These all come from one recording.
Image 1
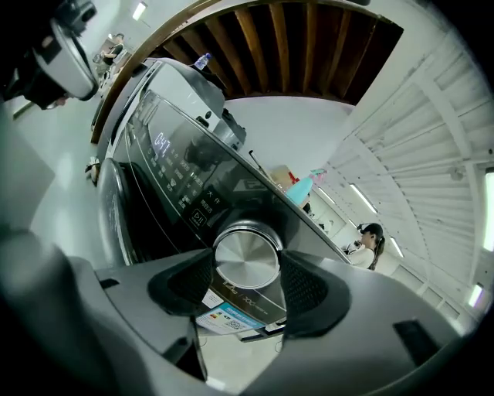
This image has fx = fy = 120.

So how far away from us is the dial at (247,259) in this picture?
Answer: Approximately 8.9 cm.
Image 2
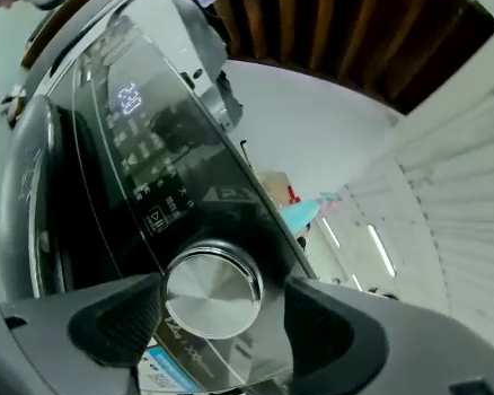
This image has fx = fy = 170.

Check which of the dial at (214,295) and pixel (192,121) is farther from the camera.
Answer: Pixel (192,121).
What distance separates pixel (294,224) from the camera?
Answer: Approximately 51.7 cm.
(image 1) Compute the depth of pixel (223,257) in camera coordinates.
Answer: Approximately 9.3 cm.
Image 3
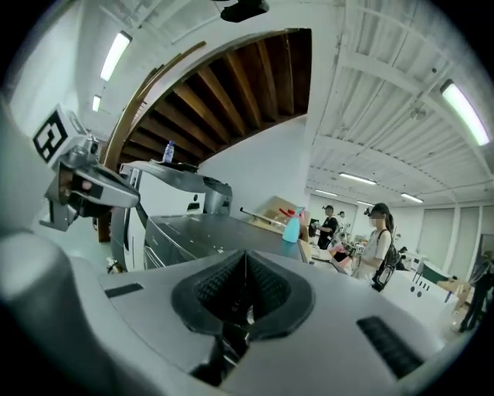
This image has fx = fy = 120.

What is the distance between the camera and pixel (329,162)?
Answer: Approximately 295.3 cm.
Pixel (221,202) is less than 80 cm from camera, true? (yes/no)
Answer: No.
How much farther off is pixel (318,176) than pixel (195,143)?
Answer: Approximately 263.8 cm.
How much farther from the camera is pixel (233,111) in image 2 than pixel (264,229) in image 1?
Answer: 112.7 cm.
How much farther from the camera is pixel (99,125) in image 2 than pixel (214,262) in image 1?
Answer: 3.0 cm.
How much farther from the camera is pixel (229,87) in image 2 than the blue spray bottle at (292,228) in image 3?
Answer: 52.7 cm.
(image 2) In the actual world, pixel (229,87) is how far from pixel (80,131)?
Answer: Approximately 122.0 cm.
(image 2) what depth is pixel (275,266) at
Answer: Approximately 10.9 cm.
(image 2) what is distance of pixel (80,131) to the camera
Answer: Approximately 12.9 cm.
